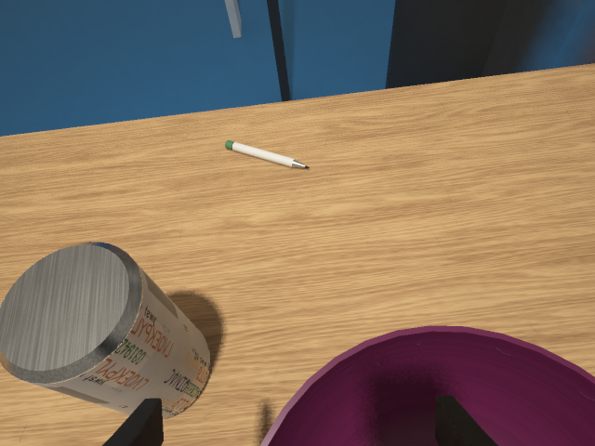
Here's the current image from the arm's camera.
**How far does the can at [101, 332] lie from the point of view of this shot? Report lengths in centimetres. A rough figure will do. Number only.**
17

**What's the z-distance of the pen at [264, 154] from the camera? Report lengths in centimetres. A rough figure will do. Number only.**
37

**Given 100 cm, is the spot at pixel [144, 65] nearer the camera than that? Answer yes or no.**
no

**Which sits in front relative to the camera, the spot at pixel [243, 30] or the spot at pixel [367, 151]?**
spot at pixel [367, 151]

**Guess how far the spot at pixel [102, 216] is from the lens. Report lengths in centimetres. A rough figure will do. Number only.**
35

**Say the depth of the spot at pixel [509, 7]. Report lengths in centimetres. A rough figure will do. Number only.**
122

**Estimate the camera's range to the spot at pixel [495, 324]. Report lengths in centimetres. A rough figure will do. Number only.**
27

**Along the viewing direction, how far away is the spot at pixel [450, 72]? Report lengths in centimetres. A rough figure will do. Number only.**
164

